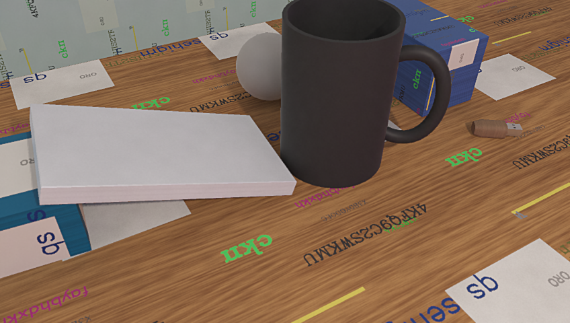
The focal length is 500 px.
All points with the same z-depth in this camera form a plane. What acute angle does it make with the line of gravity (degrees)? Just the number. 39
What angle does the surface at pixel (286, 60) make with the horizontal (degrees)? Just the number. 90
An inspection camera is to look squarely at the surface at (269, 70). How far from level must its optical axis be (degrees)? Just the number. 24
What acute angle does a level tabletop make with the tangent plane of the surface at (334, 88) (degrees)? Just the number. 90
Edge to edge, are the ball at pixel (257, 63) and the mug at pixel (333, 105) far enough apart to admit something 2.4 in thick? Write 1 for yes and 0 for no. 0
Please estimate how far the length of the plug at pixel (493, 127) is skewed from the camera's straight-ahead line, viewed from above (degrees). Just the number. 86
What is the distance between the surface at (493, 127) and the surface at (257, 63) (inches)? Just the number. 7.6
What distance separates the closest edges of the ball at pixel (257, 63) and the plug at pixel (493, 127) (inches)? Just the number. 5.7
